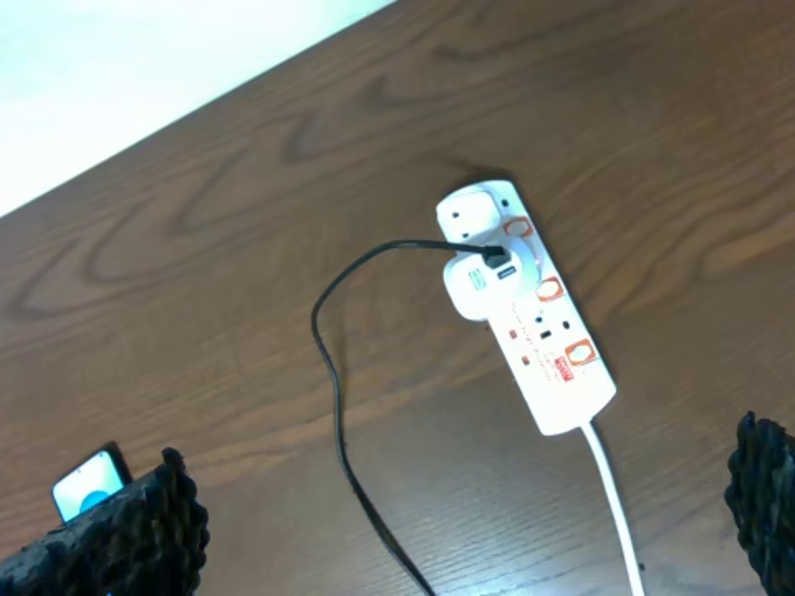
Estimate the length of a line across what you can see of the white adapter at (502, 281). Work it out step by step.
Actual size ≈ 20.7 cm
Edges: (456, 191), (577, 426)
Size in the image = √((577 − 456)² + (426 − 191)²) = 264 px
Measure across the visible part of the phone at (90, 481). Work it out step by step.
Actual size ≈ 7.8 cm
Edges: (56, 504), (124, 459)
Size in the image = √((124 − 56)² + (504 − 459)²) = 82 px
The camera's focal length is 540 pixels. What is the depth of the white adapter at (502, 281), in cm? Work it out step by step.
Distance from the camera = focal length × actual size ÷ size in the image = 540 × 20.7 ÷ 264 = 42.3 cm
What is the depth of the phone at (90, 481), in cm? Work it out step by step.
Distance from the camera = focal length × actual size ÷ size in the image = 540 × 7.8 ÷ 82 = 51.4 cm
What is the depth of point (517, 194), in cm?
45.8
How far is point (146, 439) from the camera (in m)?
0.496
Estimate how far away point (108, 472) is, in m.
0.488
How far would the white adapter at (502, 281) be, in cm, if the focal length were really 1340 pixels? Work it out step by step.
Distance from the camera = focal length × actual size ÷ size in the image = 1340 × 20.7 ÷ 264 = 105.1 cm
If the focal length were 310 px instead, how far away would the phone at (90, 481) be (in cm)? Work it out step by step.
Distance from the camera = focal length × actual size ÷ size in the image = 310 × 7.8 ÷ 82 = 29.5 cm
